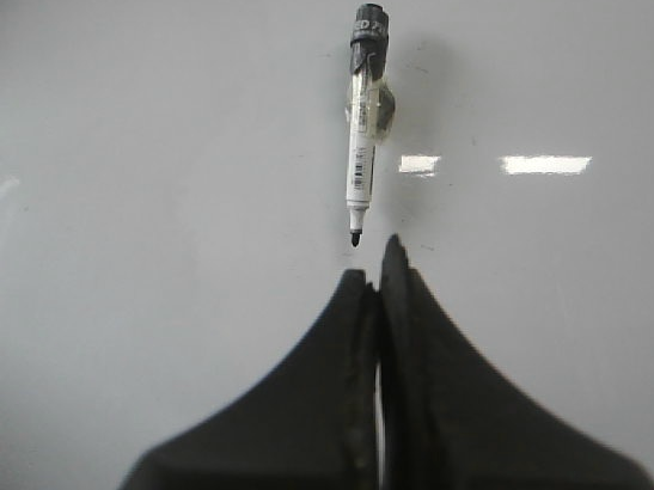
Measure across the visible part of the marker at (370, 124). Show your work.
Physical size ≈ 10.9 cm
Endpoints: (368, 207), (374, 5)
Size in pixels = sqrt((374 - 368)^2 + (207 - 5)^2) = 202 px
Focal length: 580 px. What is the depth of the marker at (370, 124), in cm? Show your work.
Depth = focal length * physical size / size in pixels = 580 * 10.9 / 202 = 31.3 cm
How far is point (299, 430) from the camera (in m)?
0.064
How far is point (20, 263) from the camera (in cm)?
34.0
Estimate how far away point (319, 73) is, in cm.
35.6
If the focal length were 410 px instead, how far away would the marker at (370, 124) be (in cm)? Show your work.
Depth = focal length * physical size / size in pixels = 410 * 10.9 / 202 = 22.1 cm
